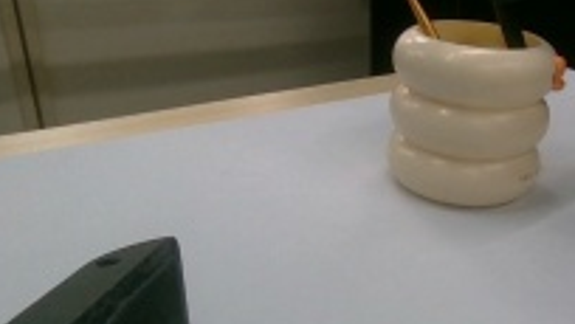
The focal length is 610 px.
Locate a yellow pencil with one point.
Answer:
(421,9)

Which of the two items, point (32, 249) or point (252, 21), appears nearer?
point (32, 249)

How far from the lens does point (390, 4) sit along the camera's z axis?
154.8cm

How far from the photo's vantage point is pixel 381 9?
1551 mm

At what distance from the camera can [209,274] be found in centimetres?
31.0

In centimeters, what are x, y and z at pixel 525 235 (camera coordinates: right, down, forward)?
(14.0, 4.2, 34.1)

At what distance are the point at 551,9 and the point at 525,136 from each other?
1.079 meters

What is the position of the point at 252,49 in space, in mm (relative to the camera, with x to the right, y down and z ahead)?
(-86, -313, 1811)

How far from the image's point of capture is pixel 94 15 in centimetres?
155.9

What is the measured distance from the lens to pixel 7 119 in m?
1.518

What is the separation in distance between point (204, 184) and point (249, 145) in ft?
0.234

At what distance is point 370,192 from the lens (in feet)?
1.283

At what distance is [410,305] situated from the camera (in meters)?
0.282

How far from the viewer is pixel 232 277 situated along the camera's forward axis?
1.010 feet

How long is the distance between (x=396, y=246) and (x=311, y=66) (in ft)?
5.388

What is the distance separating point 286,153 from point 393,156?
8.7 centimetres

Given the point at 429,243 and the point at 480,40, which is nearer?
the point at 429,243

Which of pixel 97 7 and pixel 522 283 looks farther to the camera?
pixel 97 7
